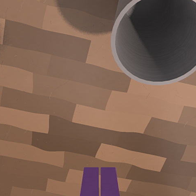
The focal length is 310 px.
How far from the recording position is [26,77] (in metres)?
0.355

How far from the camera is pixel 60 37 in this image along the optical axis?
0.329m

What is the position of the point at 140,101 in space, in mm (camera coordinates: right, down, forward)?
(50, 4, 370)

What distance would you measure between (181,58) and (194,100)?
13.8 cm

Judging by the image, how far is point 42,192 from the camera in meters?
0.457

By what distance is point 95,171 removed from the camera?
0.476 ft

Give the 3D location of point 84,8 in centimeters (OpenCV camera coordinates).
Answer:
(-1.3, -8.9, 31.2)

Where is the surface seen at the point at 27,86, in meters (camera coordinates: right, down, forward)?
(-0.081, -0.013, 0.361)

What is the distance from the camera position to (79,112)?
0.380m

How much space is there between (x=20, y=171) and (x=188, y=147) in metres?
0.231

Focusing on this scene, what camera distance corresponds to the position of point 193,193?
17.86 inches

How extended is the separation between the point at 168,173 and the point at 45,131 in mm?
180

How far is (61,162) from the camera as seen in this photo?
425 millimetres

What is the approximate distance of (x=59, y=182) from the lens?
44.5cm

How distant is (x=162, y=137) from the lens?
1.308ft
